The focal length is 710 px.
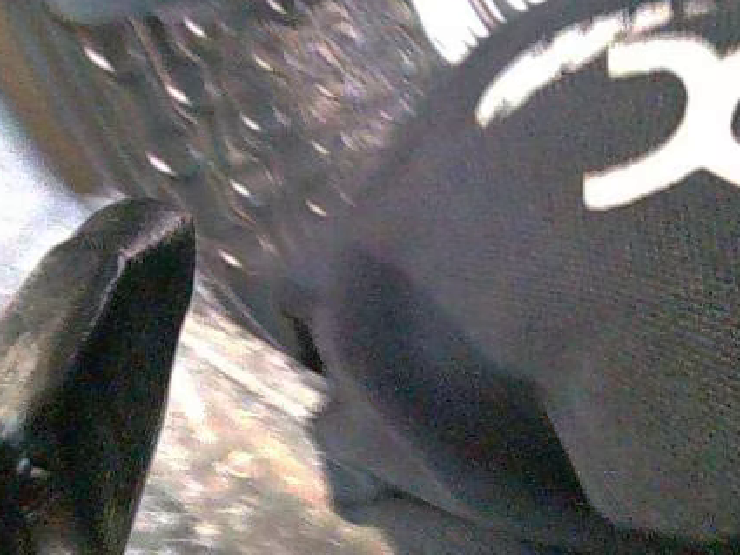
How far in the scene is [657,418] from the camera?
0.237 ft

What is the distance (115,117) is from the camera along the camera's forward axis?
0.28 metres

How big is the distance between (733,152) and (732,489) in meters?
0.03

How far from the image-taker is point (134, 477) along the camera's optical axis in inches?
2.79

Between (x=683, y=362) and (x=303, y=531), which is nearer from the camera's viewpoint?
(x=683, y=362)

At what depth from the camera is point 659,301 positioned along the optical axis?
0.236 feet

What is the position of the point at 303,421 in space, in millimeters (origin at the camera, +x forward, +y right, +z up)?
(170, -16, -34)

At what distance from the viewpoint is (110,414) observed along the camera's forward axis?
0.07 m

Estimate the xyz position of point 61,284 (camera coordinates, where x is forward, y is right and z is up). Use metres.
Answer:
(0.067, -0.030, -0.001)

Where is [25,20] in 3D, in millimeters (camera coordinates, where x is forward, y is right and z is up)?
(250, -126, 95)

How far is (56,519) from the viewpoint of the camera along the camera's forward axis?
60 mm

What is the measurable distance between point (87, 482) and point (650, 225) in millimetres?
59

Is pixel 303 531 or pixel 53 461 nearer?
pixel 53 461

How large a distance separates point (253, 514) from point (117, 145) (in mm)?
176

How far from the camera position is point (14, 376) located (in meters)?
0.06

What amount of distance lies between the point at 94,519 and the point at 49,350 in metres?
0.02

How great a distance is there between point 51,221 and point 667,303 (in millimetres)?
196

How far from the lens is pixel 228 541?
0.445 ft

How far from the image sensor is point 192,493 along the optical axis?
0.465ft

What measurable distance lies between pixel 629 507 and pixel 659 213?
0.03 m
